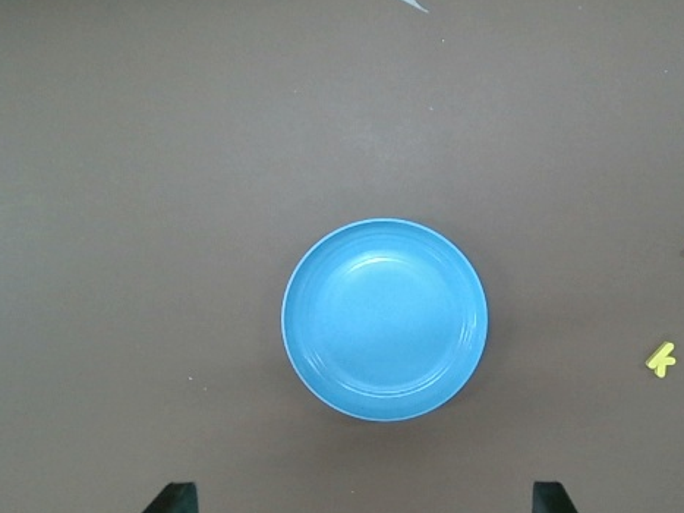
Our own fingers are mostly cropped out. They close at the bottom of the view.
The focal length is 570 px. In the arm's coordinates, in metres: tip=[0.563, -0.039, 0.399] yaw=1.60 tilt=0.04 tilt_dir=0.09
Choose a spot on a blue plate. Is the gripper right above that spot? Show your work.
Blue plate: pixel (385, 317)
Spot straight below the gripper: (391, 291)
Error right in the image ≈ -0.007 m
Error up in the image ≈ -0.025 m
Image right, in the arm's axes = (cos(yaw), sin(yaw)) = (cos(1.60), sin(1.60)) = (-0.029, 1.000)
Image up, in the arm's axes = (-sin(yaw), cos(yaw)) = (-1.000, -0.029)
Move = error right × image right + error up × image up = -0.007 × (-0.029, 1.000) + (-0.025) × (-1.000, -0.029) = (0.025, -0.006) m
Target = tip + move = (0.563, -0.039) + (0.025, -0.006) = (0.588, -0.045) m
Distance to move = √(0.025² + (-0.006)²) = 0.026 m
Lined up (within 0.02 m)? 0.026 ≥ 0.02, so no
